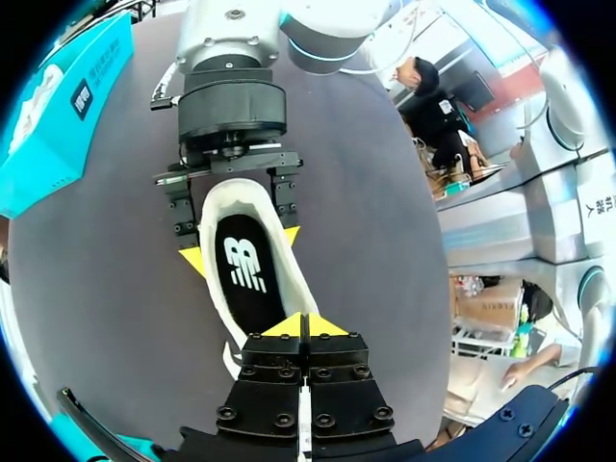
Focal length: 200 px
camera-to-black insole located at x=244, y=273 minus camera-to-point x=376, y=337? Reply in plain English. Approximately -84 mm.
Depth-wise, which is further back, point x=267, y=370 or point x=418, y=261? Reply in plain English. I'd go with point x=418, y=261.
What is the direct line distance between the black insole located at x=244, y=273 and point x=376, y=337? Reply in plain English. Somewhere around 225 mm.
